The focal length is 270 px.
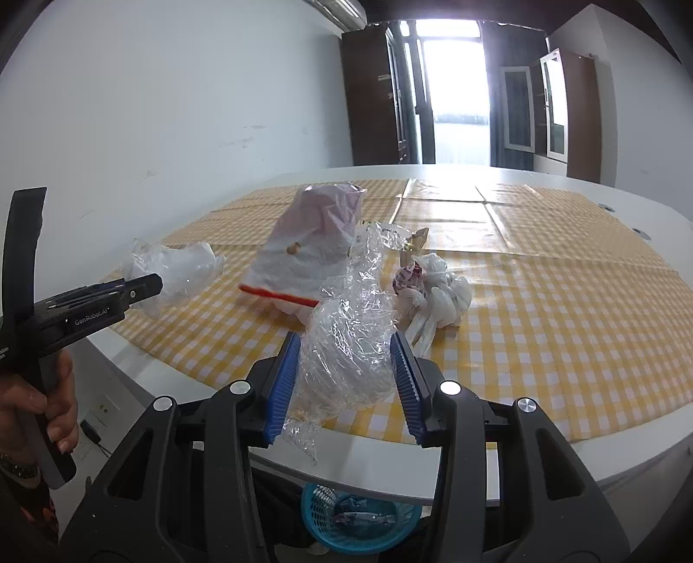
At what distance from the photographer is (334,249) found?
23.7 cm

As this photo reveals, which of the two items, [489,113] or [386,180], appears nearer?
[386,180]

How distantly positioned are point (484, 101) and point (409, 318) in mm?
3648

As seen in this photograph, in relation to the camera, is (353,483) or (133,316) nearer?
(353,483)

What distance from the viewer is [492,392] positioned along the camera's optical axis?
151 mm

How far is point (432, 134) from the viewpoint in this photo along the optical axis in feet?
9.519

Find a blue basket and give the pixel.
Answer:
[360,520]

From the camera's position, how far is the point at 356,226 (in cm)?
24.7

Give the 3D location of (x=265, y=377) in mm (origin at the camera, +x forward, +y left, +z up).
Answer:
(83, 27, -35)

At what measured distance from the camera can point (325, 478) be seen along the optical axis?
0.119 meters

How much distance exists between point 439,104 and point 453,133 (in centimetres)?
42.3

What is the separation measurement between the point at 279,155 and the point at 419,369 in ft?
4.669

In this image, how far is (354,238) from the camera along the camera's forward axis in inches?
9.67

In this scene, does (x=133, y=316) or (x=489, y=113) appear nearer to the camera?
(x=133, y=316)

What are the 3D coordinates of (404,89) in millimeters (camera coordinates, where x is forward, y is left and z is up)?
(2504, -705, 2154)

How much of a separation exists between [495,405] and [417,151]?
3.442 metres

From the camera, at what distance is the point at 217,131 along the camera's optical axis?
2.833 ft

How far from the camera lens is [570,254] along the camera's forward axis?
28.6cm
